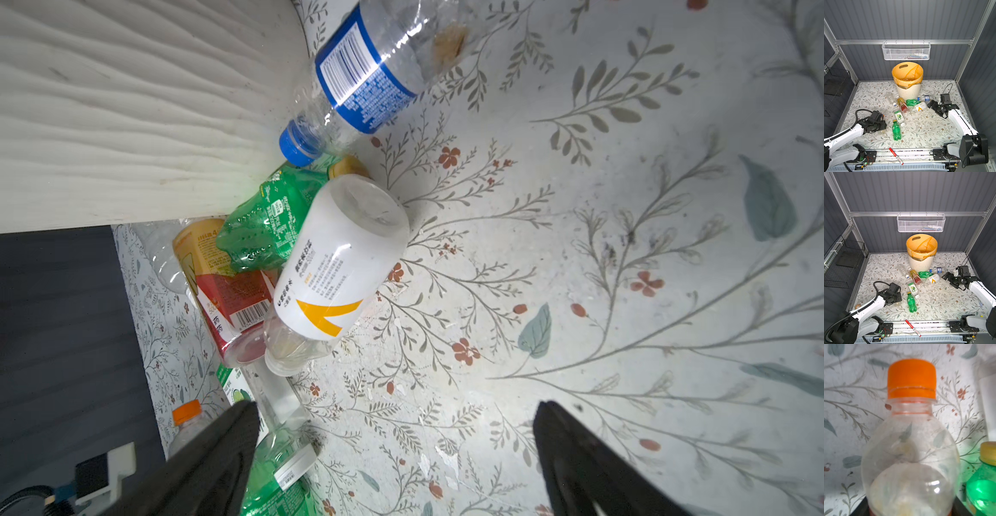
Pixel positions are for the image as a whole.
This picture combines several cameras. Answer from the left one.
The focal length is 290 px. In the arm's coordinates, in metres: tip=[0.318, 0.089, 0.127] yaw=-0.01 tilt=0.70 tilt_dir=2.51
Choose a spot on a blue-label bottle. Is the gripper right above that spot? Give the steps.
Blue-label bottle: at (365, 76)
Where the gripper would land: (493, 320)
Offset right in the image ~ -0.058 m
Offset up in the image ~ 0.136 m
Image right, in the arm's axes = (cos(yaw), sin(yaw)) = (cos(-0.01), sin(-0.01)) = (1.000, -0.010)
Image up, in the arm's axes = (-sin(yaw), cos(yaw)) = (0.010, 1.000)
Move = offset right * image right + offset up * image up = -0.058 * (1.000, -0.010) + 0.136 * (0.010, 1.000) = (-0.057, 0.137) m
Target = tip + move = (0.318, 0.089) + (-0.057, 0.137) = (0.261, 0.226) m
Distance to move = sqrt((-0.057)**2 + 0.137**2) = 0.148 m
Lined up (within 0.02 m)? 0.148 >= 0.02, so no
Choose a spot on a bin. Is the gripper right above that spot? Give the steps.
Bin: at (133, 111)
Where the gripper would land: (493, 320)
Offset right in the image ~ -0.169 m
Offset up in the image ~ 0.118 m
Image right, in the arm's axes = (cos(yaw), sin(yaw)) = (cos(-0.01), sin(-0.01)) = (1.000, -0.010)
Image up, in the arm's axes = (-sin(yaw), cos(yaw)) = (0.010, 1.000)
Move = offset right * image right + offset up * image up = -0.169 * (1.000, -0.010) + 0.118 * (0.010, 1.000) = (-0.168, 0.120) m
Target = tip + move = (0.318, 0.089) + (-0.168, 0.120) = (0.150, 0.209) m
Distance to move = sqrt((-0.168)**2 + 0.120**2) = 0.206 m
Lined up (within 0.02 m)? 0.206 >= 0.02, so no
